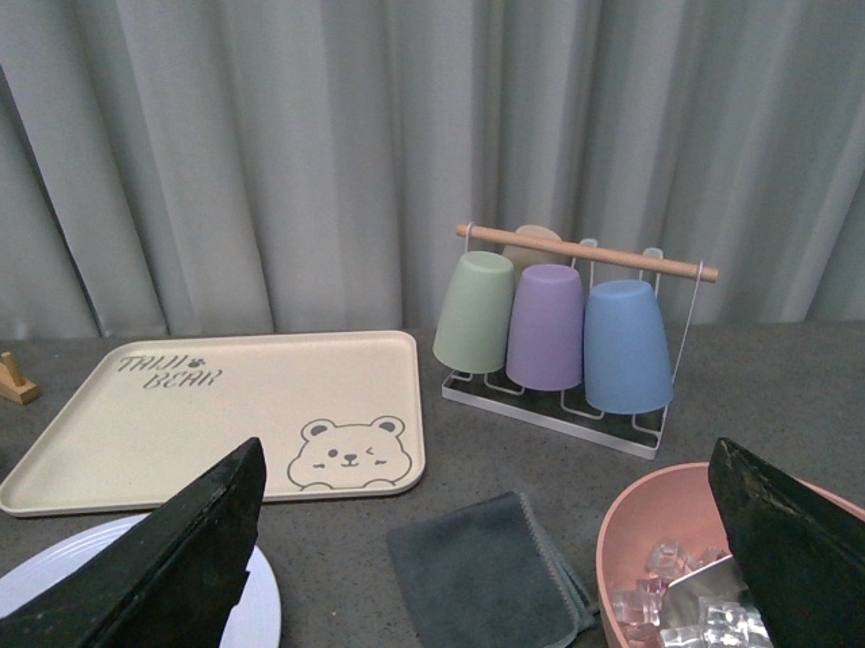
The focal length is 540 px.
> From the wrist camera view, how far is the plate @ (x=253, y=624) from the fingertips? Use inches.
That's about 13.4 in.
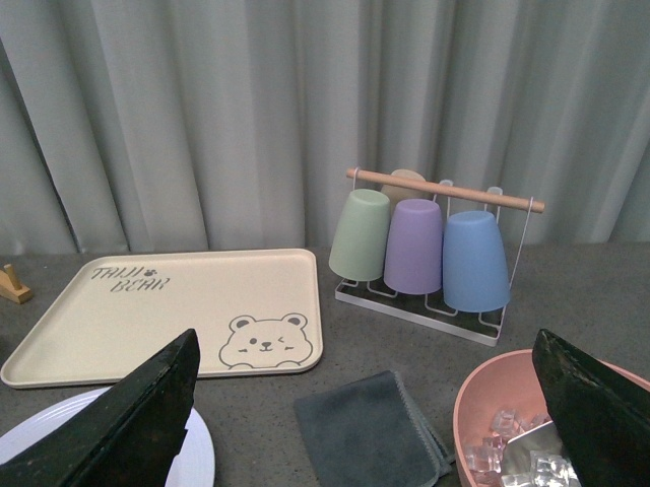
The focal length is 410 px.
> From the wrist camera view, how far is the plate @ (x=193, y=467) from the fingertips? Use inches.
That's about 13.3 in.
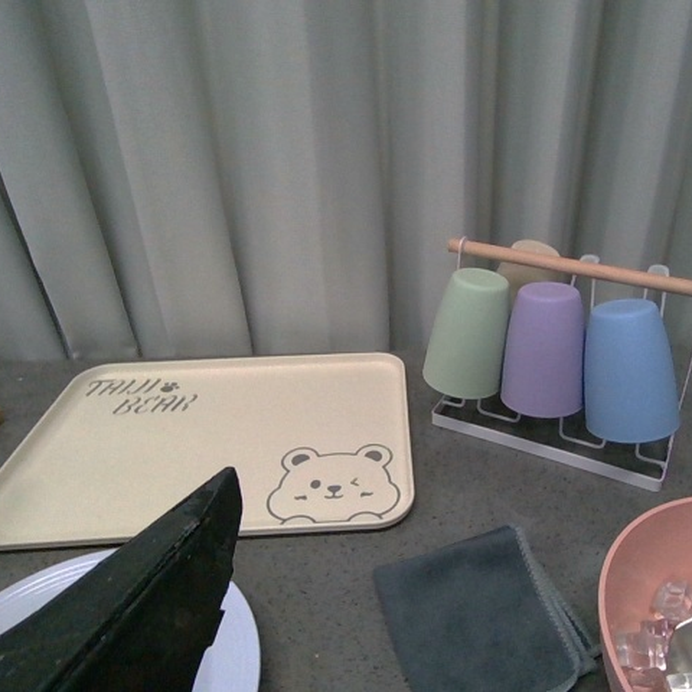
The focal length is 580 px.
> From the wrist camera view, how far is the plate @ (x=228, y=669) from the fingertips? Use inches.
That's about 13.3 in.
